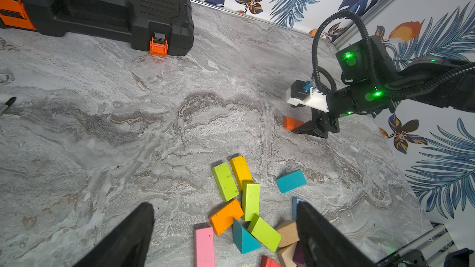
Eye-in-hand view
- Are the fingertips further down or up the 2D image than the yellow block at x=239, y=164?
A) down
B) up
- A) down
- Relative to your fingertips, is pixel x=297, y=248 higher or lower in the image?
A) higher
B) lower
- B) lower
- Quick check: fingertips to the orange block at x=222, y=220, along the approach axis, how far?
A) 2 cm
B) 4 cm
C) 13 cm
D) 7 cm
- C) 13 cm
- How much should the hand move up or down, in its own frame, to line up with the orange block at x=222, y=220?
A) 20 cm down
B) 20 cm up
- A) 20 cm down
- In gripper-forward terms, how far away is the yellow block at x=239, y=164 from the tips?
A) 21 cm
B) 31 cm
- A) 21 cm
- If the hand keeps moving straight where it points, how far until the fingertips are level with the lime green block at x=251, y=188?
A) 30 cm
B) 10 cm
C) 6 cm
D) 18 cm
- D) 18 cm
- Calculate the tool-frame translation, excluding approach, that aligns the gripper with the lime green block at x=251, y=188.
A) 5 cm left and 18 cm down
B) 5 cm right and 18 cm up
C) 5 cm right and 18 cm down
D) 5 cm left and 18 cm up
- C) 5 cm right and 18 cm down
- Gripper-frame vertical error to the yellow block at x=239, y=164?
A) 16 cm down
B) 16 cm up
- A) 16 cm down
